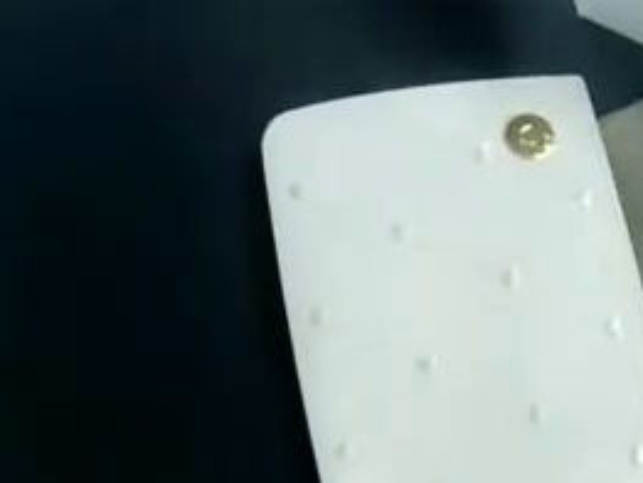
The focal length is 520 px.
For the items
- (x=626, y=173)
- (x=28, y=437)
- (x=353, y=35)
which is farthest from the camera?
(x=353, y=35)

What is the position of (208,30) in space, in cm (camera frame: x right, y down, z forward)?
(-6.2, -11.1, 25.6)

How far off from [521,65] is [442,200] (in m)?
0.217

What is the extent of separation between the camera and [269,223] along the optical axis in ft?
0.769

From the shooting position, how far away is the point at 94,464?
177 mm

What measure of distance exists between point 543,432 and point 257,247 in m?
0.140

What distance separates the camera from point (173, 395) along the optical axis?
0.648 ft

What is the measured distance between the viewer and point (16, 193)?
19.9cm

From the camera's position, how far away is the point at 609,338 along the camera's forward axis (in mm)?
158

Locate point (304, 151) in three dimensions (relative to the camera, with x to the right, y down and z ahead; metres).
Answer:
(-0.007, -0.033, 0.188)

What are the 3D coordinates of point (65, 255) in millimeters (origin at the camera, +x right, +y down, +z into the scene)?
(-107, 1, 199)

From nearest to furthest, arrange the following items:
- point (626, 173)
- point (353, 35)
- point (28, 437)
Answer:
point (28, 437) → point (626, 173) → point (353, 35)

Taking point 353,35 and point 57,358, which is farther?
point 353,35

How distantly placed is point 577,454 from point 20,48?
11.80 inches

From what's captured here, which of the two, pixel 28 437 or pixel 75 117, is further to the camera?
pixel 75 117

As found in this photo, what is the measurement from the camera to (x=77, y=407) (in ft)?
0.599

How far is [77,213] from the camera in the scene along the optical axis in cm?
20.6

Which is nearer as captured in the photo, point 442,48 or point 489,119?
point 489,119

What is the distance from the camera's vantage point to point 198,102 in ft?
0.792

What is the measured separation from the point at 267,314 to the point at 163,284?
0.151 ft

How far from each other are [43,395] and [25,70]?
150 mm

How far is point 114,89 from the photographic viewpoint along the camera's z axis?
0.228 m

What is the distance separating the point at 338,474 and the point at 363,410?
0.022 m
